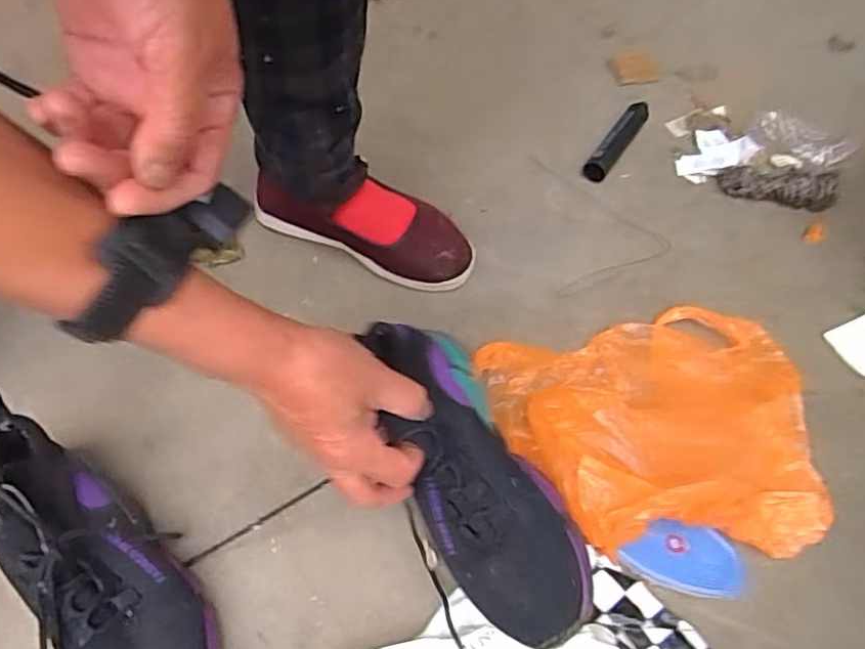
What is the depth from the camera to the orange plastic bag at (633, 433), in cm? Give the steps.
Edge pixels: (499, 431), (807, 431)
True span across the view ≈ 25.1 cm
Apparent span = 807 - 499 = 308 px
Focal length ≈ 640 px
Distance = focal length × true span / apparent span = 640 × 25.1 / 308 = 52.2 cm
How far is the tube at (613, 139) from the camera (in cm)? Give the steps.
Edge pixels: (646, 102), (587, 181)
True span across the view ≈ 11.0 cm
Apparent span = √((646 - 587)² + (181 - 102)²) = 99 px
Distance = focal length × true span / apparent span = 640 × 11.0 / 99 = 71.1 cm
